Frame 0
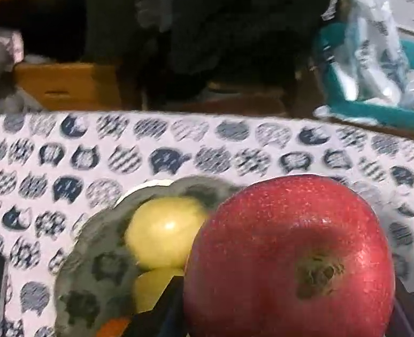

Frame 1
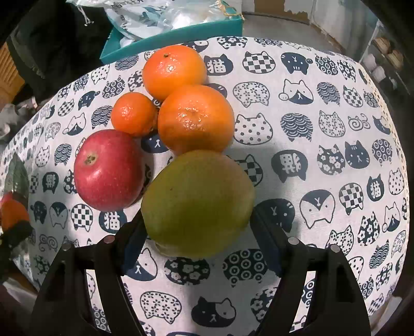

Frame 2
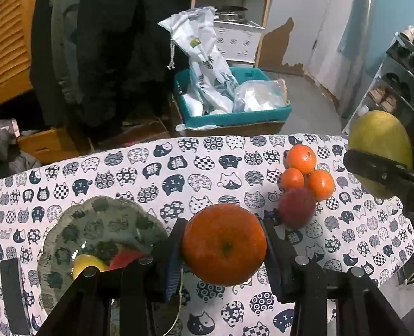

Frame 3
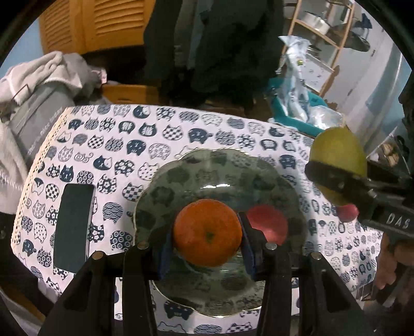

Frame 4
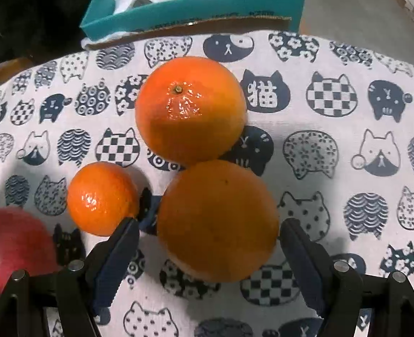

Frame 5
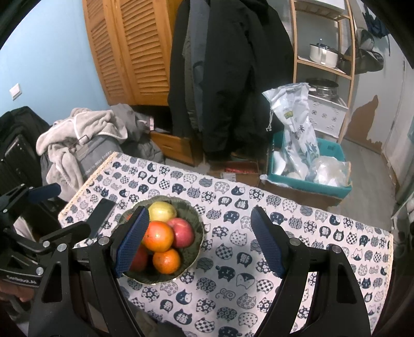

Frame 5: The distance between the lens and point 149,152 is 1015 millimeters.
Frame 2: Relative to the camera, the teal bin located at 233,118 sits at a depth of 521 millimeters.
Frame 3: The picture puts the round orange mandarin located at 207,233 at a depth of 81 millimeters.
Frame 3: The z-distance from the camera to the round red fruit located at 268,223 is 187 millimeters.
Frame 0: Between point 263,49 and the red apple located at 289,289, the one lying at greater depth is point 263,49.
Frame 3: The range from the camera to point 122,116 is 298 millimeters.
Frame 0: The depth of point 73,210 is 353 millimeters.
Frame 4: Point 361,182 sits 132 millimeters from the camera.
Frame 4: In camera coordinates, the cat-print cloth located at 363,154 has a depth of 135 millimeters.
